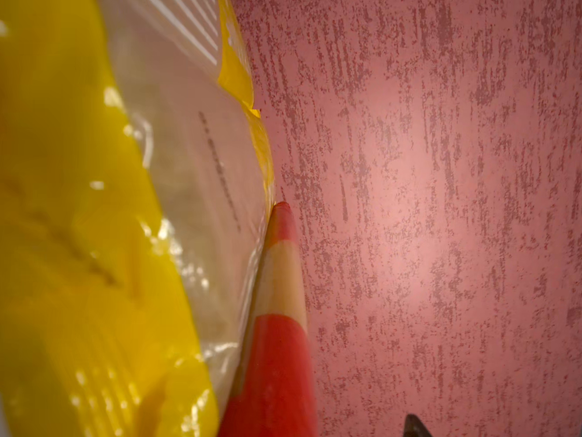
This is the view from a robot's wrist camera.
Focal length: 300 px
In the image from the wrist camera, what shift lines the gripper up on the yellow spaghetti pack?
Move the gripper 4.1 centimeters left and 8.7 centimeters up.
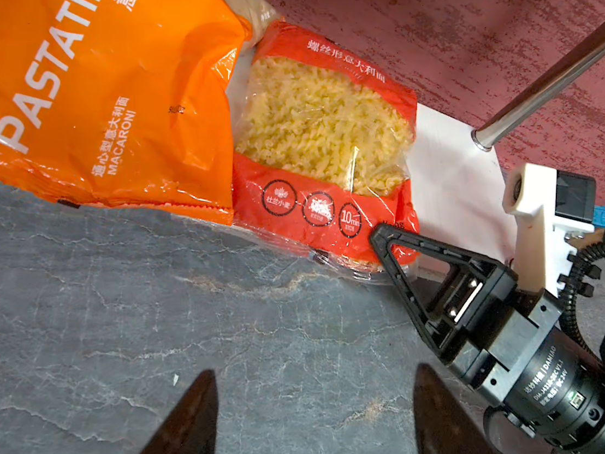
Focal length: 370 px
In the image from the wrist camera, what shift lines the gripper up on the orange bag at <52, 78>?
Move the gripper 13.8 centimeters left and 4.3 centimeters up.
